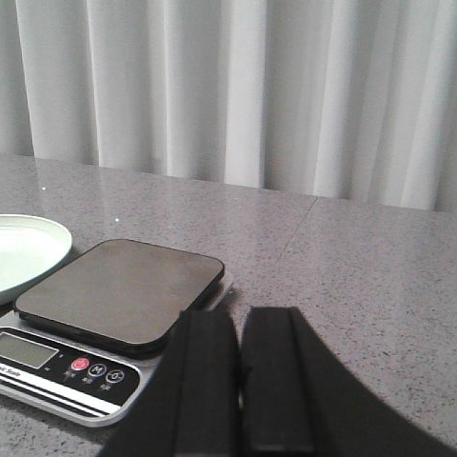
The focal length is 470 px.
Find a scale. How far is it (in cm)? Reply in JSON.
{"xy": [80, 343], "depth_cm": 35.0}
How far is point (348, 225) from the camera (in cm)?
62.4
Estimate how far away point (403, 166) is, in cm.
69.3
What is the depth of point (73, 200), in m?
0.675
